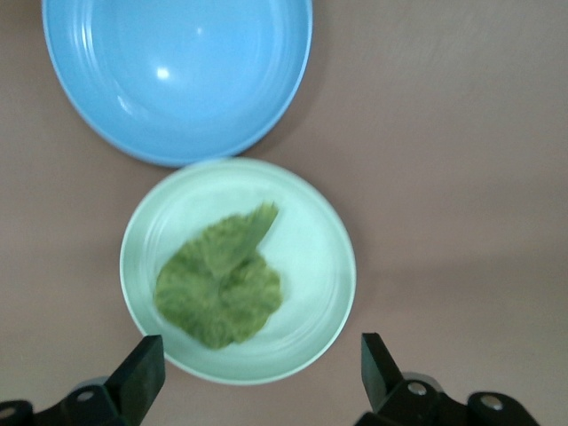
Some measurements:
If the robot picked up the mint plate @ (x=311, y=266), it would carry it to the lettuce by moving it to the left in the frame.
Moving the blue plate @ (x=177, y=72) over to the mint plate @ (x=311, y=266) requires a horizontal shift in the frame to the right.
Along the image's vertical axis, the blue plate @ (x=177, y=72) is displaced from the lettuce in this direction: up.
